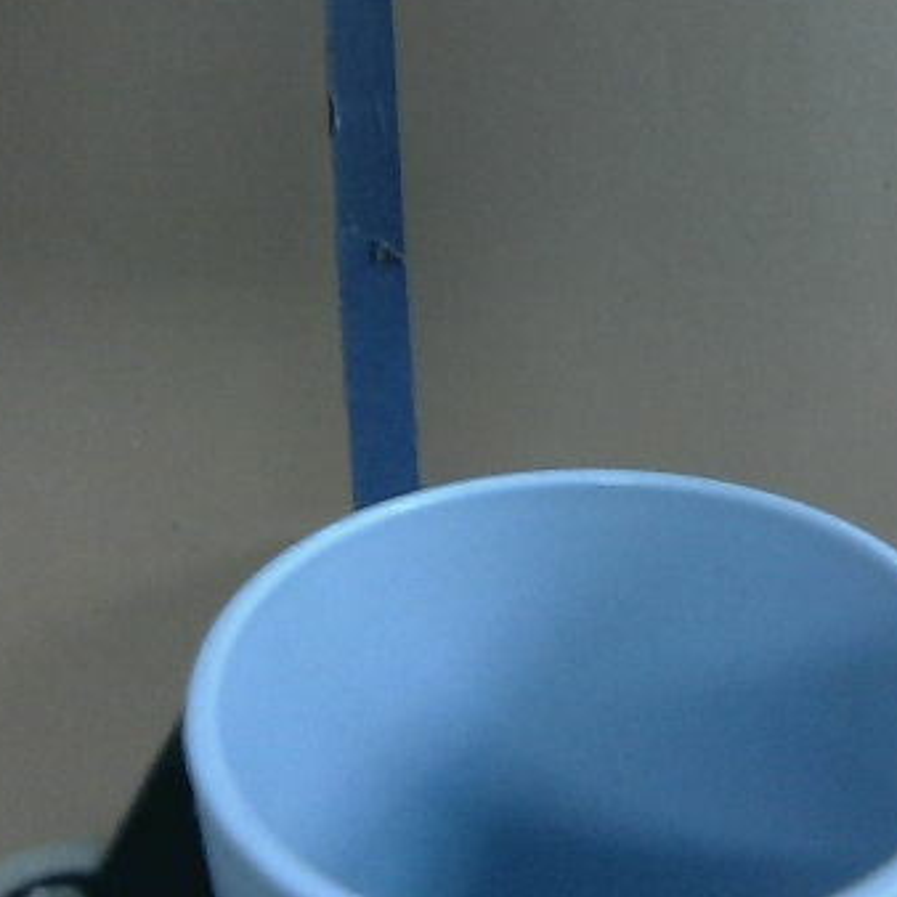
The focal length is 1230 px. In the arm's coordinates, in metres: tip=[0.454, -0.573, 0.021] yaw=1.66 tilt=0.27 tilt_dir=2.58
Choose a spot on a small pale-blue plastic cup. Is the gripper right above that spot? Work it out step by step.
Small pale-blue plastic cup: pixel (542, 693)
Spot straight below the gripper: (565, 725)
Gap right in the picture ~ -0.006 m
Gap up in the picture ~ 0.008 m
Picture right, in the arm's axes = (cos(yaw), sin(yaw)) = (cos(1.66), sin(1.66)) = (-0.089, 0.996)
Picture up, in the arm's axes = (-sin(yaw), cos(yaw)) = (-0.996, -0.089)
Move = gap right * picture right + gap up * picture up = -0.006 * (-0.089, 0.996) + 0.008 * (-0.996, -0.089) = (-0.007, -0.007) m
New position = tip + move = (0.454, -0.573) + (-0.007, -0.007) = (0.447, -0.580) m
Length of the move = sqrt((-0.007)**2 + (-0.007)**2) = 0.010 m
Lined up (within 0.02 m)? 0.010 < 0.02, so yes
